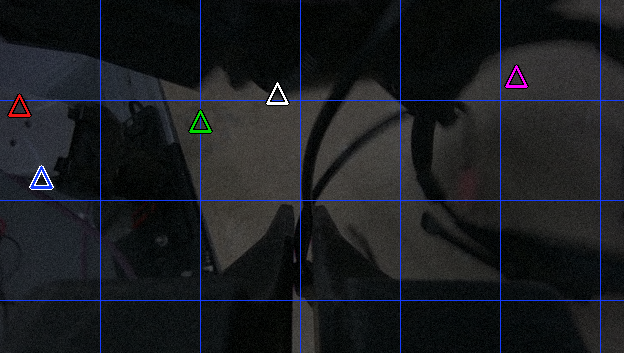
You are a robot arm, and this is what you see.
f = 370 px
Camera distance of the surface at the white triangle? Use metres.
about 0.144 m
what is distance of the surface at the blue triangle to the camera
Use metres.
about 0.312 m
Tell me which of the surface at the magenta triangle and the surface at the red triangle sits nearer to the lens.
the surface at the red triangle
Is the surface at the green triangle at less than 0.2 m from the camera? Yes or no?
no
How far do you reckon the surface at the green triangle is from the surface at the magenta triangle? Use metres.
about 0.356 m
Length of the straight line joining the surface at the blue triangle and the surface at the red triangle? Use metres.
about 0.063 m
